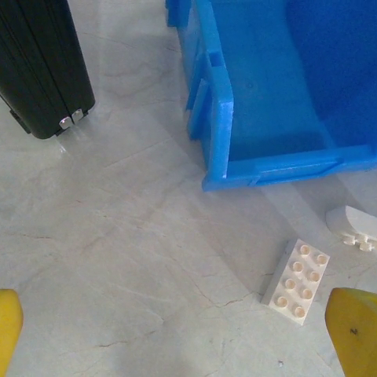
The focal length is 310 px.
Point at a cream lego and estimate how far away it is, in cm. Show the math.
Position in the image: (298, 281)
Endpoints: (281, 313), (312, 246)
Size in the image = √((312 - 281)² + (313 - 246)²) = 74 px
Real size ≈ 6.2 cm
Distance from the camera = focal length · real size / size in the image = 310 · 6.2 / 74 = 26.0 cm
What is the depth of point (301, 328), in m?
0.265
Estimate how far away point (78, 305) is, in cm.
25.5
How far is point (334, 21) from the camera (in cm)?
27.7
